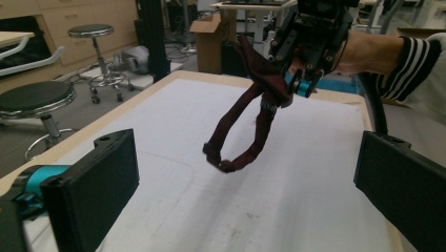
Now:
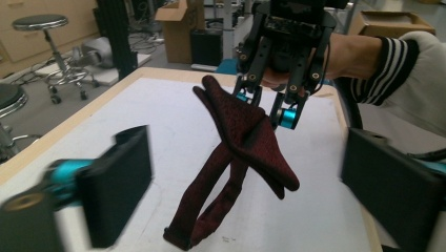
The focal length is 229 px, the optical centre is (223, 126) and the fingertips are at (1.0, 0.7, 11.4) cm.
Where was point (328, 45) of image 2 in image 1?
[346, 38]
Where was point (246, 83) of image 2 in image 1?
[275, 62]
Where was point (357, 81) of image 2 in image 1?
[382, 78]
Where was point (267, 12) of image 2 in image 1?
[297, 10]
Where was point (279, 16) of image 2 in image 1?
[305, 13]
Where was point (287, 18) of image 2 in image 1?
[312, 15]
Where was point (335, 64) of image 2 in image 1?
[353, 56]
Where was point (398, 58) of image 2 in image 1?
[419, 55]
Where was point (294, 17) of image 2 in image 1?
[317, 14]
